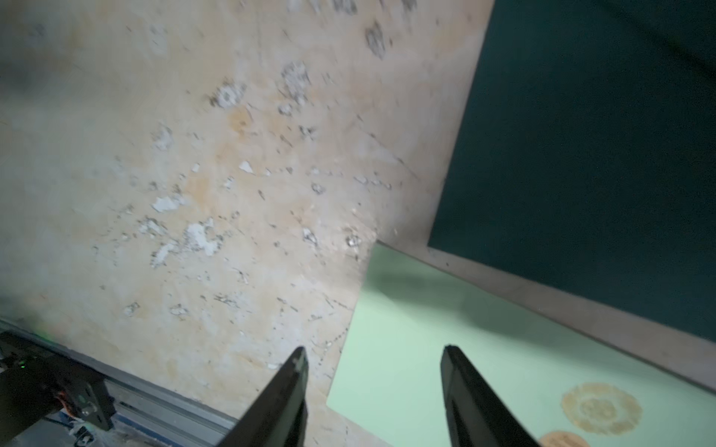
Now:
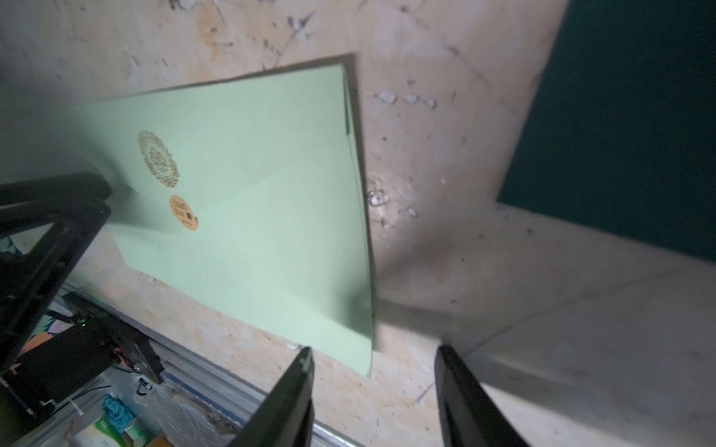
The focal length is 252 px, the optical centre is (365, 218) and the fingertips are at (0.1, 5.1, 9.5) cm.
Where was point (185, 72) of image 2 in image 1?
[212, 145]
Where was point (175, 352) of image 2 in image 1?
[138, 389]
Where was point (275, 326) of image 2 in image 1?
[260, 346]
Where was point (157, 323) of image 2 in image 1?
[121, 358]
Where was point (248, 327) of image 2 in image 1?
[231, 351]
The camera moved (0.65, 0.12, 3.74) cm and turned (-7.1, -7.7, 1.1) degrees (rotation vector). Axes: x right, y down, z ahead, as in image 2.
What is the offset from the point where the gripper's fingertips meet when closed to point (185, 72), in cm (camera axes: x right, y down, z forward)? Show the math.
In image 1: (212, 145)
Lens distortion: small
With the camera's turn undone = (212, 145) rotated by (7.1, 7.7, -1.1) degrees = (248, 119)
Parallax in x = 248 - 185 = 63 px
Pixels from centre = 248 - 365 = -117 px
Depth = (focal length · move right - pixels from centre · move ahead) / parallax = (252 · 0.65 - (-117) · 3.74) / 63 = (163.8 - (-437.58)) / 63 = 601.38 / 63 = 9.5 cm
Right of the camera ≈ -6.9 cm
Down from the camera ≈ -5.2 cm
From the fingertips = (right, down, depth) - fingertips = (-6.9, -5.2, 9.5) - (0.1, 5.1, 9.5) = (-7.0, -10.3, 0.0) cm
Between the fingers? no
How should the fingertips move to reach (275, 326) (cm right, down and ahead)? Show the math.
In image 1: (260, 346)
Lens distortion: small
With the camera's turn undone = (260, 346) rotated by (7.1, 7.7, -1.1) degrees = (304, 306)
Parallax in x = 304 - 275 = 29 px
Pixels from centre = 304 - 365 = -61 px
Depth = (focal length · move right - pixels from centre · move ahead) / parallax = (252 · 0.65 - (-61) · 3.74) / 29 = (163.8 - (-228.14)) / 29 = 391.94 / 29 = 13.5 cm
Right of the camera ≈ -4.9 cm
Down from the camera ≈ 5.5 cm
From the fingertips = (right, down, depth) - fingertips = (-4.9, 5.5, 13.5) - (0.1, 5.1, 9.5) = (-5.0, 0.4, 4.0) cm
Between the fingers? no
